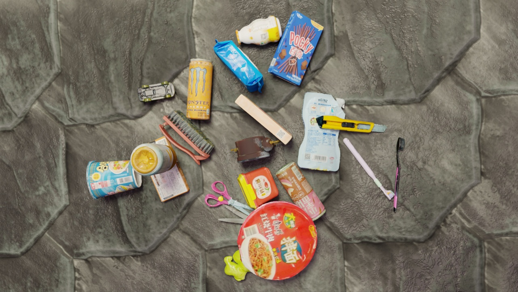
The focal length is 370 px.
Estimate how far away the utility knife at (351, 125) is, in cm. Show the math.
Opposite edges: (316, 121), (386, 128)
Real size parallel to the image plane ≈ 17.3 cm
Size in the image = √((386 - 316)² + (128 - 121)²) = 70 px
Depth = focal length × real size / size in the image = 370 × 17.3 / 70 = 91.4 cm
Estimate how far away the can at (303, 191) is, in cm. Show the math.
Opposite edges: (284, 166), (318, 218)
Real size parallel to the image plane ≈ 15.5 cm
Size in the image = √((318 - 284)² + (218 - 166)²) = 62 px
Depth = focal length × real size / size in the image = 370 × 15.5 / 62 = 92.5 cm
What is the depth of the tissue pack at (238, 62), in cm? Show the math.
Opposite edges: (215, 39), (261, 90)
Real size parallel to the image plane ≈ 16.6 cm
Size in the image = √((261 - 215)² + (90 - 39)²) = 69 px
Depth = focal length × real size / size in the image = 370 × 16.6 / 69 = 89.0 cm
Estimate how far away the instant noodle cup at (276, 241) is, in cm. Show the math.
Opposite edges: (237, 240), (317, 240)
Real size parallel to the image plane ≈ 19.6 cm
Size in the image = 317 - 237 = 80 px
Depth = focal length × real size / size in the image = 370 × 19.6 / 80 = 90.7 cm
